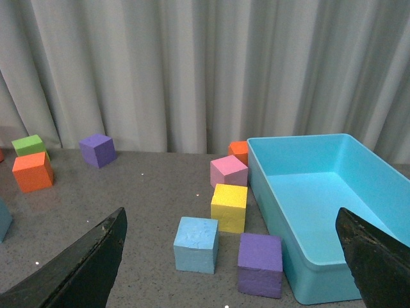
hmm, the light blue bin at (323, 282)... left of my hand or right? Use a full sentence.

The light blue bin at (323, 282) is positioned to the gripper's right.

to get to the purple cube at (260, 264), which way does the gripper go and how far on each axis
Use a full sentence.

Using the gripper's own axes, the move from the fingertips to the purple cube at (260, 264) is 6.3 cm right, 21.7 cm down and 14.1 cm forward.

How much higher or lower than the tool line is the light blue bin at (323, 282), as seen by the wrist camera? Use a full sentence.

The tool-frame vertical offset from the gripper line to the light blue bin at (323, 282) comes out to 21.8 cm down.

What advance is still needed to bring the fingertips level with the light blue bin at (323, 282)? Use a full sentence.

The gripper's remaining advance to be level with the light blue bin at (323, 282) is 11.6 cm.

